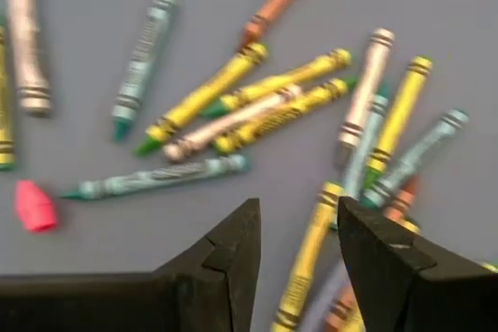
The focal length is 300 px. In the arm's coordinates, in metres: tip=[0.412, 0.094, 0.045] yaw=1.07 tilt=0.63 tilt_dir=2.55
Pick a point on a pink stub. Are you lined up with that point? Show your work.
Pink stub: at (35, 205)
Where the gripper would land if lowered straight down: (284, 224)
Error right in the picture ≈ -0.115 m
Error up in the picture ≈ 0.006 m
Picture right, in the arm's axes = (cos(yaw), sin(yaw)) = (cos(1.07), sin(1.07)) = (0.480, 0.877)
Picture up, in the arm's axes = (-sin(yaw), cos(yaw)) = (-0.877, 0.480)
Move = error right × picture right + error up × picture up = -0.115 × (0.480, 0.877) + 0.006 × (-0.877, 0.480) = (-0.060, -0.098) m
New position = tip + move = (0.412, 0.094) + (-0.060, -0.098) = (0.352, -0.004) m
Distance to move = √((-0.060)² + (-0.098)²) = 0.115 m
Lined up (within 0.02 m)? 0.115 ≥ 0.02, so no
